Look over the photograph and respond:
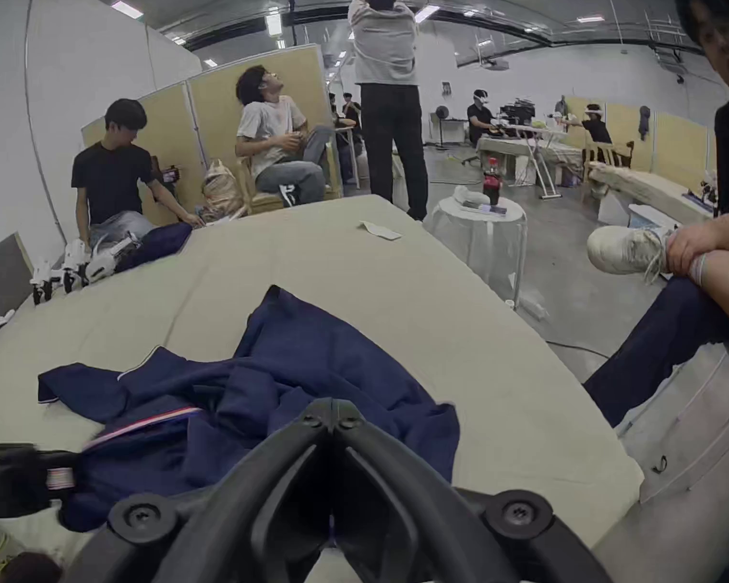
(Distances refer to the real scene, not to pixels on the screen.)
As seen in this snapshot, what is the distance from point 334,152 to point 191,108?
47.12 inches

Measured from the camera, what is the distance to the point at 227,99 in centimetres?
144.8

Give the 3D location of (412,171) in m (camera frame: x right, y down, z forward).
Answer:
(0.314, -0.752, 1.605)

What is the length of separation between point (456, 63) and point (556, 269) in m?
7.007

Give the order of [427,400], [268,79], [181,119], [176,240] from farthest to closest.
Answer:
[181,119] > [268,79] > [176,240] > [427,400]

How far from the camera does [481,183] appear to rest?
307.9 centimetres

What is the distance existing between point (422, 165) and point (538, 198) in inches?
69.08

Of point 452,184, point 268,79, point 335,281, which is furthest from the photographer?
point 452,184

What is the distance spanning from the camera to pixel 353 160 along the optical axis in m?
3.273

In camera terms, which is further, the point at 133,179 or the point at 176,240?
the point at 133,179

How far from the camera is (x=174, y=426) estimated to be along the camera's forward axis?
0.223m

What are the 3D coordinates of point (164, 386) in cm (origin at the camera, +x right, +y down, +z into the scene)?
(-24.5, 12.2, 26.4)

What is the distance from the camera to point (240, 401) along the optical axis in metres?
0.241

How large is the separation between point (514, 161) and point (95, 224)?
4.332 m

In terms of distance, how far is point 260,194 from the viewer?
4.814 ft

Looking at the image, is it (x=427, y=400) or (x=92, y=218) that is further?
(x=92, y=218)

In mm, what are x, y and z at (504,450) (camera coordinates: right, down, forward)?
(146, 159, 225)

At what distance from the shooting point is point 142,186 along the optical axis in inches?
56.93

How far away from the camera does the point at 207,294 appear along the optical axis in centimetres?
51.5

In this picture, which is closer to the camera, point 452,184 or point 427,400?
point 427,400

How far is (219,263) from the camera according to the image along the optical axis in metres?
0.643

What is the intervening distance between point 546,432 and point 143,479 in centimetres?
43.0

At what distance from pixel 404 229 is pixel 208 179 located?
5.334 feet
